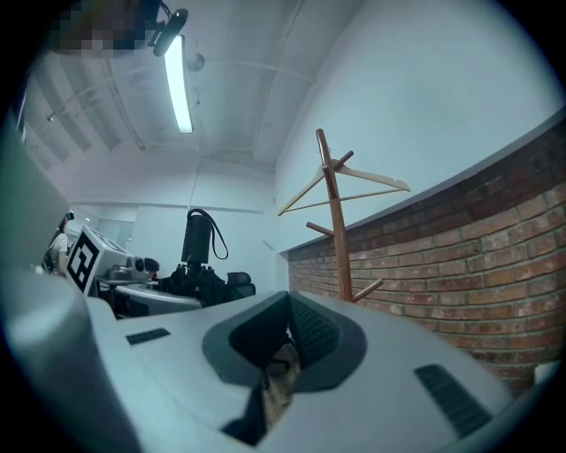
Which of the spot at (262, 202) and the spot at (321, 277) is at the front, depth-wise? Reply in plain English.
The spot at (321, 277) is nearer the lens.

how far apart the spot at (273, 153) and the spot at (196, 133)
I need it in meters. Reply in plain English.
About 1.39 m, straight-line.

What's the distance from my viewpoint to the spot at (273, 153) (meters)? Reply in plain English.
Its depth is about 2.23 m.

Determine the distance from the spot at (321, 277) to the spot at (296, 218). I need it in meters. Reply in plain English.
Looks like 0.63 m.

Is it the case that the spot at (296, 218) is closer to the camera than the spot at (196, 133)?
Yep.

